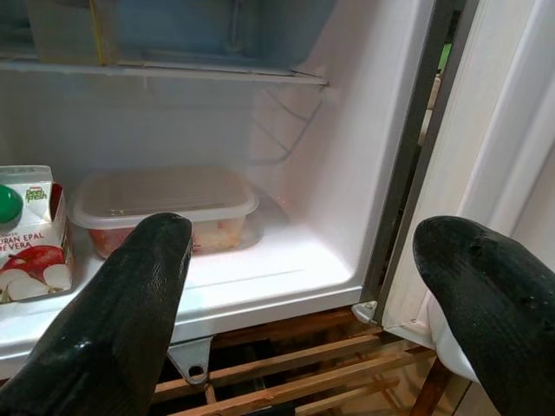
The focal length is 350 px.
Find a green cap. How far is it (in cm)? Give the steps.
Location: (10, 199)
Opposite edges: (11, 189), (11, 220)
Span in the image = 220 − 189 = 31 px
Actual span ≈ 2.3 cm
Distance from the camera = focal length × actual span / span in the image = 350 × 2.3 / 31 = 26.0 cm
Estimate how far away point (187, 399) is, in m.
0.283
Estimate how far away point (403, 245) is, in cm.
29.7
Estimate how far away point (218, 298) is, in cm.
32.3
